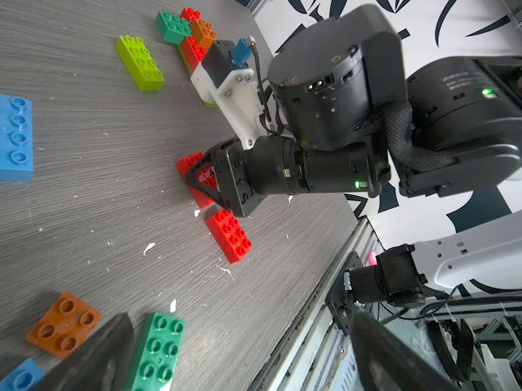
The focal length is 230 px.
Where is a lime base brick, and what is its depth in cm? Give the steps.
Pixel: (139, 62)
Edges: (128, 69), (150, 56)
Span in the image = √((150 − 128)² + (69 − 56)²) = 26 px
Physical span ≈ 3.6 cm
Distance from the camera = focal length × physical span ÷ span in the image = 230 × 3.6 ÷ 26 = 31.8 cm
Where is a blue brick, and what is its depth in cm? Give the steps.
Pixel: (2, 154)
Edges: (1, 179), (5, 95)
Span in the image = √((5 − 1)² + (179 − 95)²) = 84 px
Physical span ≈ 6.7 cm
Distance from the camera = focal length × physical span ÷ span in the image = 230 × 6.7 ÷ 84 = 18.3 cm
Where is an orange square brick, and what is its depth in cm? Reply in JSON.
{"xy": [59, 334], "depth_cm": 15.5}
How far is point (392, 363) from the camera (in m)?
0.071
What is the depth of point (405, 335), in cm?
58.5
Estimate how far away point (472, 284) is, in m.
0.606
